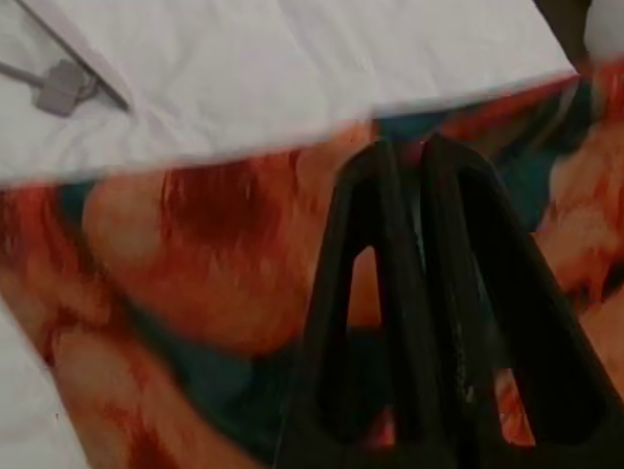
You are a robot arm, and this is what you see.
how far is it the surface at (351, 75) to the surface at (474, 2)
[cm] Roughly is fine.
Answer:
My estimate is 22 centimeters.
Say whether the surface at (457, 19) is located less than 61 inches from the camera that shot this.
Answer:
Yes.
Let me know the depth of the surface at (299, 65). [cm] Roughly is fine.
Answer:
88 centimeters.
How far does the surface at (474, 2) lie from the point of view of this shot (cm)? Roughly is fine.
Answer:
Roughly 102 centimeters.
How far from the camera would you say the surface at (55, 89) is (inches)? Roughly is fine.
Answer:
31 inches or so.
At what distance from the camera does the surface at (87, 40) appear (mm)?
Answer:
805 millimeters.
